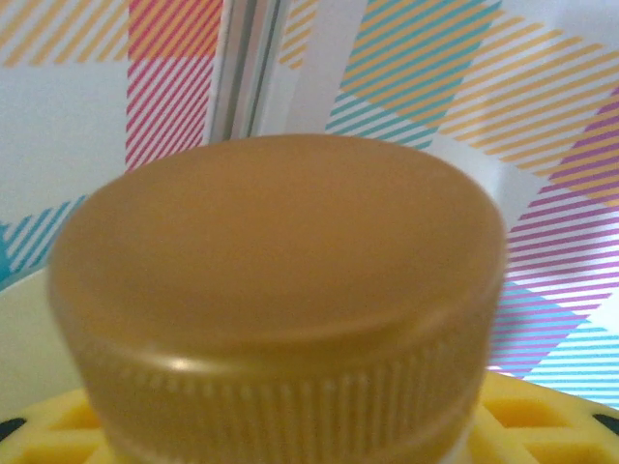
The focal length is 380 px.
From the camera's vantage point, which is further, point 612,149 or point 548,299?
point 548,299

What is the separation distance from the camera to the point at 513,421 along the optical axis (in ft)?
0.224

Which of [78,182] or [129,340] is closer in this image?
[129,340]

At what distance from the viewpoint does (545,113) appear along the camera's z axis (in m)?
0.260

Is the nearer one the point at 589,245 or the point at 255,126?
the point at 589,245

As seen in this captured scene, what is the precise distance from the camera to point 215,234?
6.3 cm

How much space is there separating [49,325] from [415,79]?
326 millimetres

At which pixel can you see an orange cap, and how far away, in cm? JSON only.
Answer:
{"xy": [280, 290], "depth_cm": 5.2}

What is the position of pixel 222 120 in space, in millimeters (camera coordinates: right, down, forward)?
(-72, -100, 336)

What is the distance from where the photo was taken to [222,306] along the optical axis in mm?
50

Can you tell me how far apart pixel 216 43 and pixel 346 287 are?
0.963ft

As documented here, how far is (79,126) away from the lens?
221mm

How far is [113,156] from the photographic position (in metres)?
0.257

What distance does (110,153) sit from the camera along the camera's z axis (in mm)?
253

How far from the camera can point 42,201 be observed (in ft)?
0.737

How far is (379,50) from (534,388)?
0.276m

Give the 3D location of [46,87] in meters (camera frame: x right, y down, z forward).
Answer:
(-0.132, -0.075, 0.193)

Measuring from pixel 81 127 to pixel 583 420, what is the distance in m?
0.257
